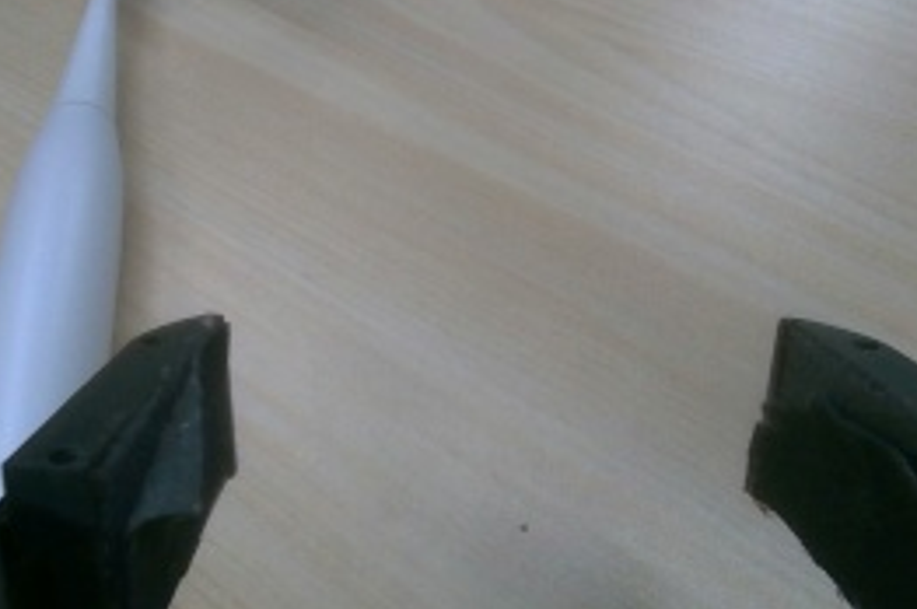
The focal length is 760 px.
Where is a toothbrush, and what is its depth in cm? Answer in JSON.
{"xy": [43, 337], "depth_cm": 14.9}
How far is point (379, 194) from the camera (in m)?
0.190
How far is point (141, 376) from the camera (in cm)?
7.9
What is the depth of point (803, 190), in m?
0.187
